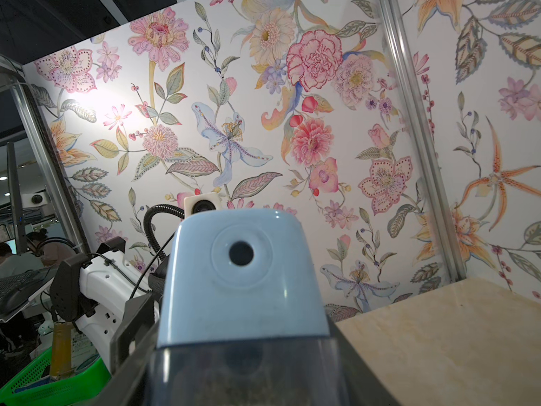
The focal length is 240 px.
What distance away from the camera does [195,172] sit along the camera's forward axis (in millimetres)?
691

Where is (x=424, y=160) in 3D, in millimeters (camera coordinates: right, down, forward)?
(438, -117, 737)

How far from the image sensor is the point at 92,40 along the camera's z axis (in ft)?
1.99

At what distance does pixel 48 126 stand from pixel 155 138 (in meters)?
0.31

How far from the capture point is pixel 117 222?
2.205 ft

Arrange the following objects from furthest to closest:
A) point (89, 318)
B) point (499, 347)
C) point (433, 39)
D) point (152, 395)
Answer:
1. point (433, 39)
2. point (499, 347)
3. point (89, 318)
4. point (152, 395)

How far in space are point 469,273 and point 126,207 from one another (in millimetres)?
1017

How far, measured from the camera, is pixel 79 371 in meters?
0.71

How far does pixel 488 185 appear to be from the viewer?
0.61 meters

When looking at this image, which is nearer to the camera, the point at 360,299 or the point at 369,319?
the point at 369,319

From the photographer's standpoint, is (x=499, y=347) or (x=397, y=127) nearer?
(x=499, y=347)

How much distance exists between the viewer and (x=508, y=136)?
0.54 m

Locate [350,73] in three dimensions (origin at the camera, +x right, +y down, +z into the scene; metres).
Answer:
(0.231, -0.359, 0.719)

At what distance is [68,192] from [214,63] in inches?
22.13

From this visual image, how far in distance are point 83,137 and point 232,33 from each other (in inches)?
20.58

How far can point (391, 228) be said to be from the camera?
2.517ft

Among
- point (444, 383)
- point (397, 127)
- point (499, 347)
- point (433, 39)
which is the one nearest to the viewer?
point (444, 383)

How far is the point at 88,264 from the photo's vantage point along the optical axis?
13.02 inches

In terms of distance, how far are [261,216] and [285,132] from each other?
25.98 inches

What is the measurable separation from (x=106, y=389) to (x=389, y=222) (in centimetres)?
81.3

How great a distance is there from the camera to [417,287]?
0.79 m

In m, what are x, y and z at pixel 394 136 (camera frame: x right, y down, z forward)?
(0.363, -0.188, 0.748)

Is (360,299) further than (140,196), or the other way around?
(360,299)
